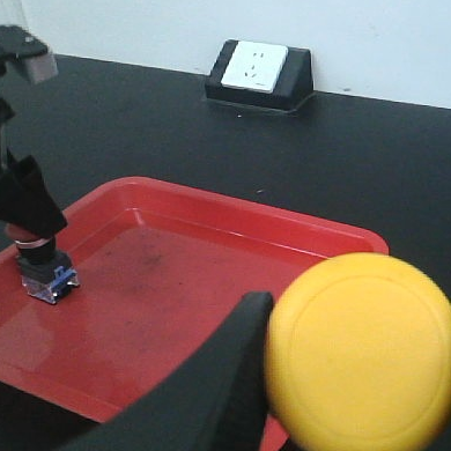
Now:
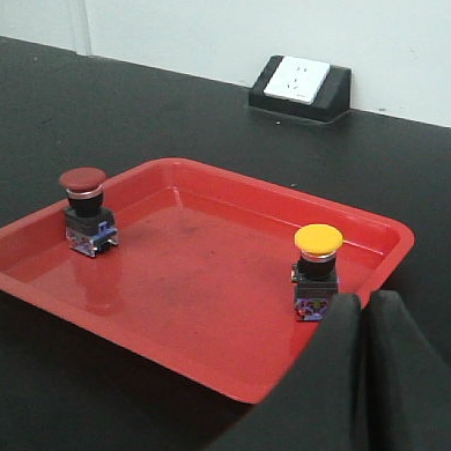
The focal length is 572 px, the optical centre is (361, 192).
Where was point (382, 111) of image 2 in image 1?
[347, 91]
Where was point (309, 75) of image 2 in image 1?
[267, 61]
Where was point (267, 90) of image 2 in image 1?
[224, 80]
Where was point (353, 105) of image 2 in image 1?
[316, 88]
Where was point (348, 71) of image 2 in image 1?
[308, 52]
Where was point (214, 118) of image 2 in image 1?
[171, 117]
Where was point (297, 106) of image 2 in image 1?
[258, 96]
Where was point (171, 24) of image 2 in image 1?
[114, 13]
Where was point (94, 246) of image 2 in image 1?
[53, 293]
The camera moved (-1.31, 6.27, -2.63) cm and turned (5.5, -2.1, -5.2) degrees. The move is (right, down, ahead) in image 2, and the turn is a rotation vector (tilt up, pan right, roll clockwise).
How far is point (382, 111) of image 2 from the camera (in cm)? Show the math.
Same point in image 1: (347, 91)
Lens distortion: small
Corrected for the turn = (347, 91) rotated by (-5.5, 2.1, 5.2) degrees = (375, 147)
Parallax in y = 147 − 111 = 36 px
Pixels from centre = 147 − 192 = -45 px
Depth = (focal length × move down − pixels from centre × move ahead) ÷ parallax = (572 × 6.27 − (-45) × (-2.63)) ÷ 36 = (3586.44 − 118.35) ÷ 36 = 3468.09 ÷ 36 = 96.3 cm
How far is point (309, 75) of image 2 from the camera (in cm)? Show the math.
Same point in image 1: (267, 61)
Lens distortion: small
Corrected for the turn = (267, 61) rotated by (-5.5, 2.1, 5.2) degrees = (299, 111)
Parallax in y = 111 − 75 = 36 px
Pixels from centre = 111 − 192 = -81 px
Depth = (focal length × move down − pixels from centre × move ahead) ÷ parallax = (572 × 6.27 − (-81) × (-2.63)) ÷ 36 = (3586.44 − 213.03) ÷ 36 = 3373.41 ÷ 36 = 93.7 cm
